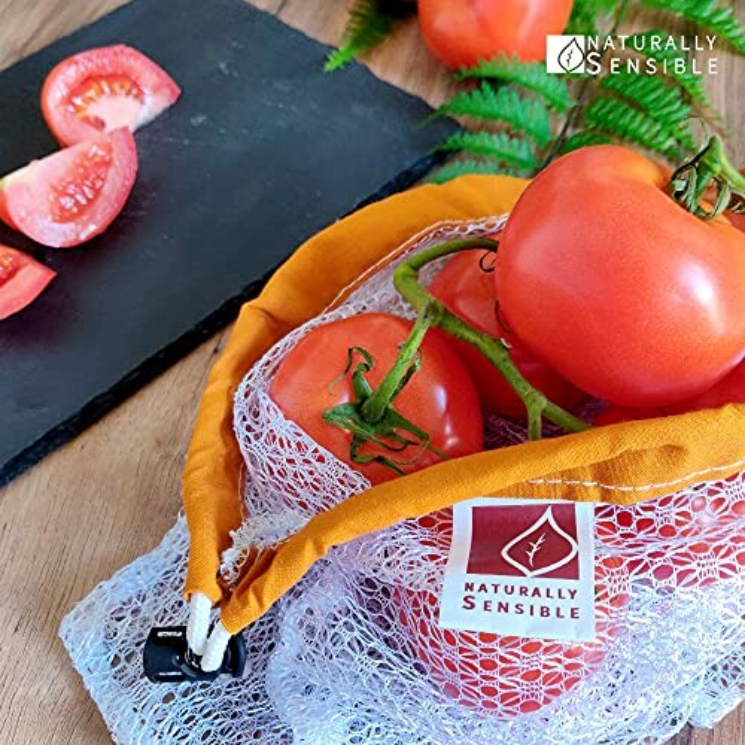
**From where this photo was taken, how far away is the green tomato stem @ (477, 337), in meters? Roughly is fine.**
0.47 m

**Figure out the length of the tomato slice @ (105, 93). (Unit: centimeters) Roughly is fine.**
6 cm

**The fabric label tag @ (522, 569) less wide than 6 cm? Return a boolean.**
true

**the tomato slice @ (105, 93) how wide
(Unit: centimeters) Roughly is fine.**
4 cm

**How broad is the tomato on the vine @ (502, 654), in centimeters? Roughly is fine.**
6 cm

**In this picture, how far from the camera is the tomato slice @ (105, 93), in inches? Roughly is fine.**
28 in

